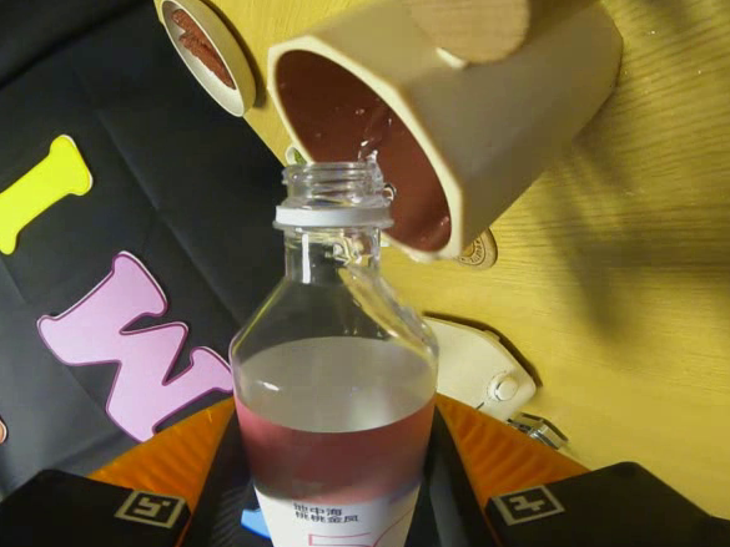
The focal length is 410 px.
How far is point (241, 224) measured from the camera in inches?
26.75

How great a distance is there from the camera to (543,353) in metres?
0.402

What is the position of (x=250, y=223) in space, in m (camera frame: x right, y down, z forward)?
(-0.198, -0.097, 0.683)

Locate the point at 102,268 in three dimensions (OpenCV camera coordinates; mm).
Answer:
(-468, 1, 628)

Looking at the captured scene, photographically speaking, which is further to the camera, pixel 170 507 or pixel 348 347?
pixel 348 347

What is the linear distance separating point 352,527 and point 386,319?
82 mm

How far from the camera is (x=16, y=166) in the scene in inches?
23.02

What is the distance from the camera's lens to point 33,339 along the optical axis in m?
0.597

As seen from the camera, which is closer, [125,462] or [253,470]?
[125,462]

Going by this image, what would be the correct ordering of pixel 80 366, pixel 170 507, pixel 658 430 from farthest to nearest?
1. pixel 80 366
2. pixel 658 430
3. pixel 170 507

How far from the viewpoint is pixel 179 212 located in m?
0.658

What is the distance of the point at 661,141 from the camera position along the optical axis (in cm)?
15.2

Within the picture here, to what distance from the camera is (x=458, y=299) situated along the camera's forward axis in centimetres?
47.5

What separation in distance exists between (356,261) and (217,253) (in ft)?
2.023

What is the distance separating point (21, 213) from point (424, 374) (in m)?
0.856

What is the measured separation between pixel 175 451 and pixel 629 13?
0.828ft

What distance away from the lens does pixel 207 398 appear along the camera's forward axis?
66.4cm
